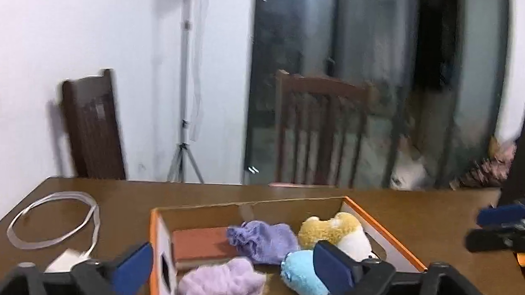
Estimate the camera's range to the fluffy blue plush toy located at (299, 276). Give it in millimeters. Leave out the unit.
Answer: 372
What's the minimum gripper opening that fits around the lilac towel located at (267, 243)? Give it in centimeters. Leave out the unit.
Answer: 5.8
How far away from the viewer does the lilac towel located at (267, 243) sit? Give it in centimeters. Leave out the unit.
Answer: 42.7
